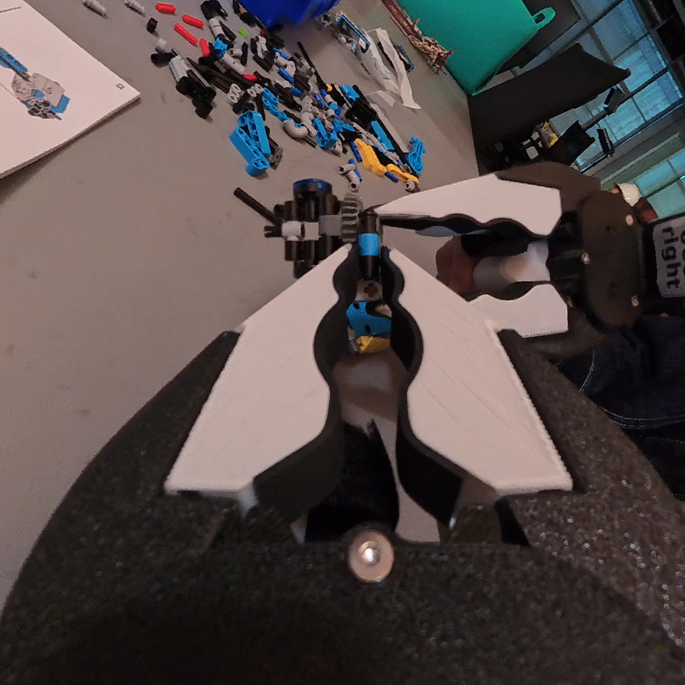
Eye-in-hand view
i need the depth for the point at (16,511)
12.6 centimetres.

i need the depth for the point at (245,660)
4.9 centimetres.

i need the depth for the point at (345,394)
23.2 centimetres.

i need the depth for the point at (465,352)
8.8 centimetres.

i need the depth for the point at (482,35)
106.6 centimetres.

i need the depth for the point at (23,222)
15.6 centimetres.

